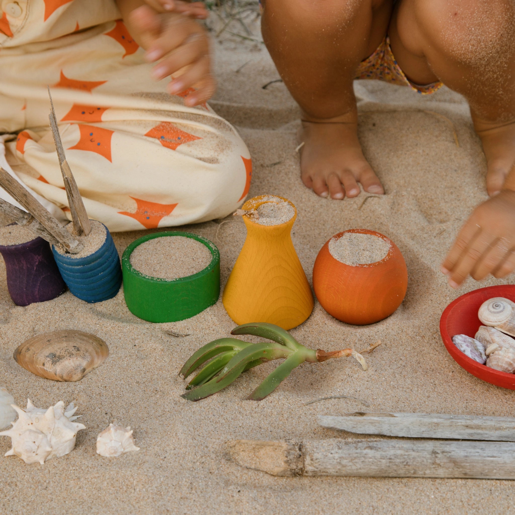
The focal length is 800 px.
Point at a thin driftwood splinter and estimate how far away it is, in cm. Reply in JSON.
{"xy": [69, 181], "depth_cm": 56.9}
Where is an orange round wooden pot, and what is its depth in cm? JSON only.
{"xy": [360, 284], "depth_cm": 57.0}
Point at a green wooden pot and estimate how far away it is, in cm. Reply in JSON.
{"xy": [171, 290], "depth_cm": 58.2}
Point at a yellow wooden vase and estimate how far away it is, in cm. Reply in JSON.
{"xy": [267, 275], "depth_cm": 58.1}
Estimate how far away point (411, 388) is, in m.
0.546
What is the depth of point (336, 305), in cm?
58.8
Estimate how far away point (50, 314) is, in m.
0.603
